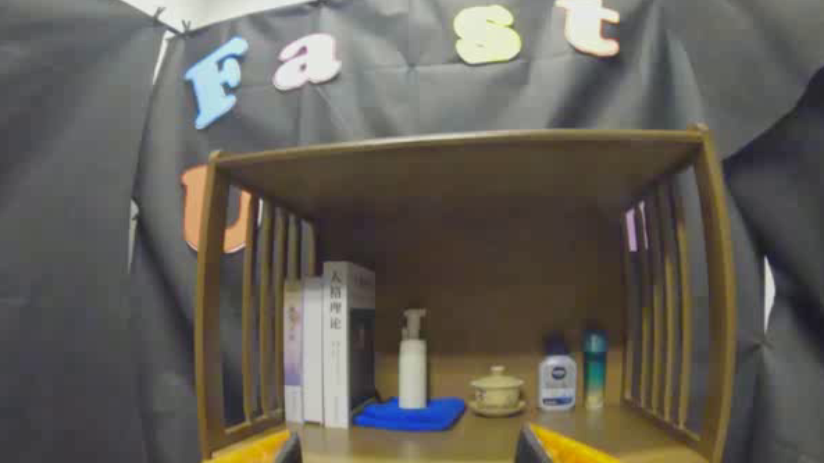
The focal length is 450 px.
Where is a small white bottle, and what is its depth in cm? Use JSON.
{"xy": [560, 364], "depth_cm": 66.4}
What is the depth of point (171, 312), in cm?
112.8
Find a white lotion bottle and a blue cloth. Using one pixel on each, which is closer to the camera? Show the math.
White lotion bottle: at (413, 351), depth ≈ 69.9 cm
Blue cloth: at (381, 416), depth ≈ 60.1 cm
Compare the depths: 60.1 < 69.9
Closer to the camera: blue cloth
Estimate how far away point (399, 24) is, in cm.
115.8
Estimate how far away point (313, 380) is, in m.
0.603
